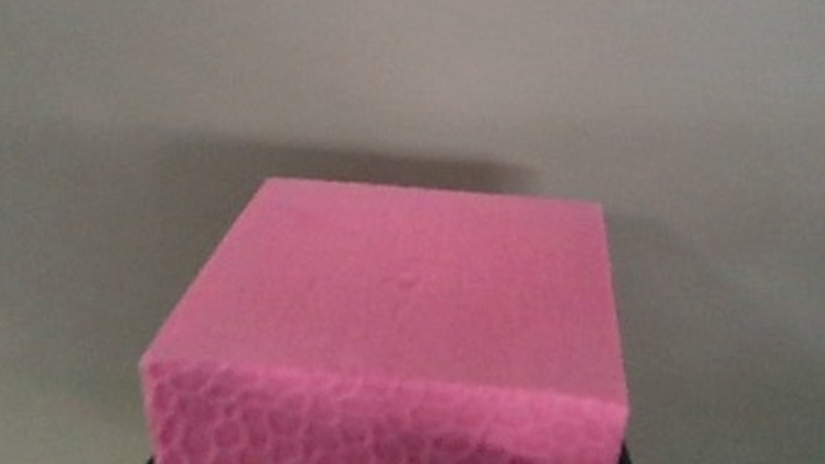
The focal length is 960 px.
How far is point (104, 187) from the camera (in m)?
0.194
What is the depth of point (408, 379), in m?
0.115
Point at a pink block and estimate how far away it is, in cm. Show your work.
Position in the image: (386, 396)
Opposite edges: (153, 435), (622, 435)
Span in the image = 622 − 153 = 469 px
Physical span ≈ 5.9 cm
Depth = focal length × physical span / span in the image = 960 × 5.9 / 469 = 12.1 cm
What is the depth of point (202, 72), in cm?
18.5
